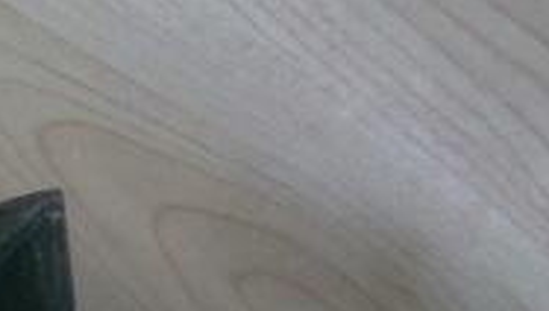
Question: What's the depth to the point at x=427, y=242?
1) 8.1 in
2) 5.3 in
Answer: 2

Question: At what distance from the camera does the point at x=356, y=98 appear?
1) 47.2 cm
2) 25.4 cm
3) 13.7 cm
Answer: 3

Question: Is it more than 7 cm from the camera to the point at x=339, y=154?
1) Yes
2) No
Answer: 1

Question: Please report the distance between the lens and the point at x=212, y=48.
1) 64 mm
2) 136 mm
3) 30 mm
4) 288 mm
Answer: 2

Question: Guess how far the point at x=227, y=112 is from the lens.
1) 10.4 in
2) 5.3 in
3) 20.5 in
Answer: 2

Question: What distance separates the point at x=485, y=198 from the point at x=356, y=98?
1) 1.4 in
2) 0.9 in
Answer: 1

